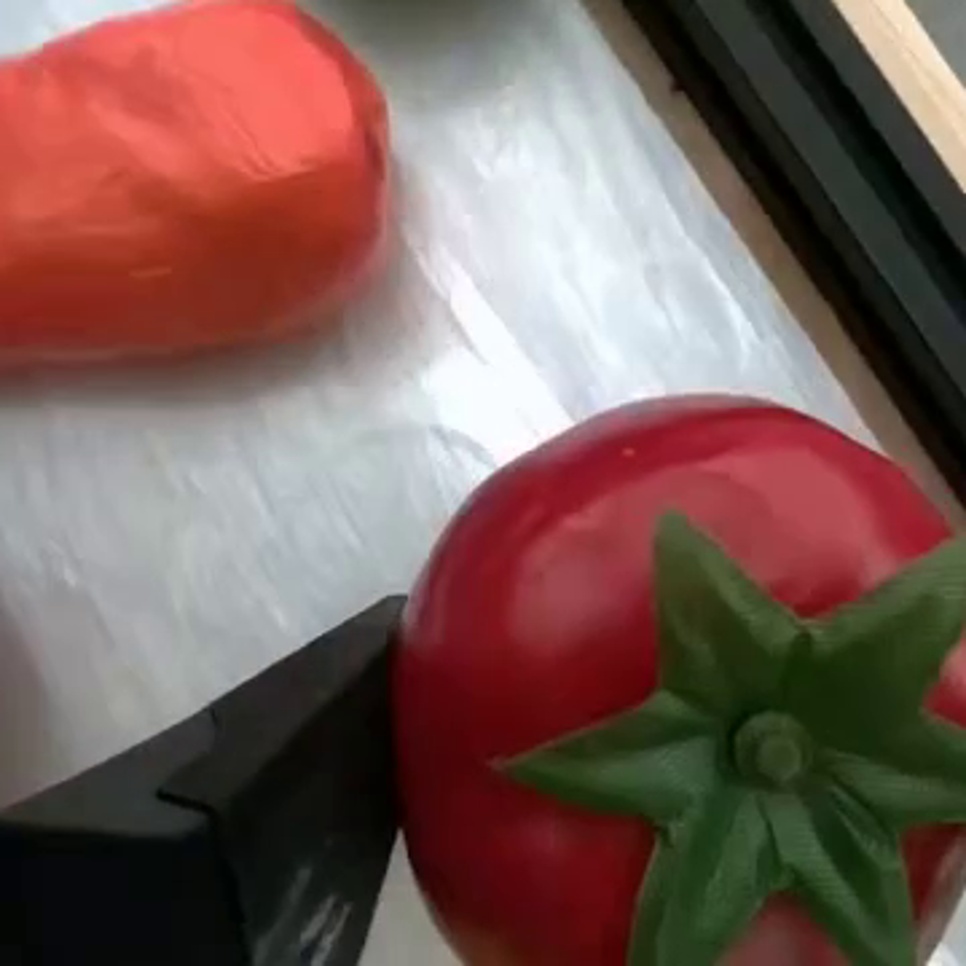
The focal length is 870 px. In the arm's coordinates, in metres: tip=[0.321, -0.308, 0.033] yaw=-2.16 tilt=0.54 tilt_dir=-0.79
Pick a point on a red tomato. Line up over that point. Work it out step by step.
Red tomato: pixel (709, 674)
Spot straight below the gripper: (680, 634)
Offset right in the picture ~ -0.006 m (measured parallel to the ground, though from here the point appears right of the landing spot)
Offset up in the picture ~ -0.004 m
Picture right, in the arm's axes = (cos(yaw), sin(yaw)) = (cos(-2.16), sin(-2.16)) = (-0.556, -0.831)
Picture up, in the arm's axes = (-sin(yaw), cos(yaw)) = (0.831, -0.556)
Move = offset right * picture right + offset up * picture up = -0.006 * (-0.556, -0.831) + (-0.004) * (0.831, -0.556) = (0.000, 0.007) m
New position = tip + move = (0.321, -0.308) + (0.000, 0.007) = (0.321, -0.301) m
Distance to move = sqrt(0.000**2 + 0.007**2) = 0.007 m
Lined up before moving (within 0.02 m)? 0.007 < 0.02, so yes
